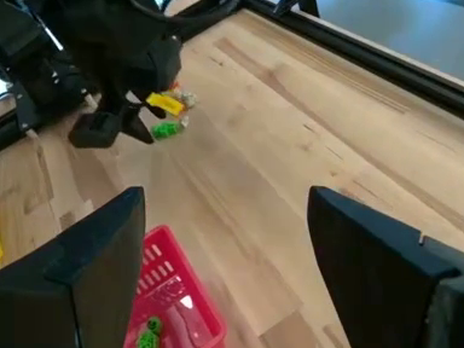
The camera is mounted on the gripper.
1. If I wanted my jaws lined up with the red basket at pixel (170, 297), how far would I slide sideways?
left: 3.3 centimetres
2. From the end effector's own viewpoint, up or down to point at the red basket?
down
3. How far in front of the end effector tip, along its axis, is the red basket?
17.5 centimetres
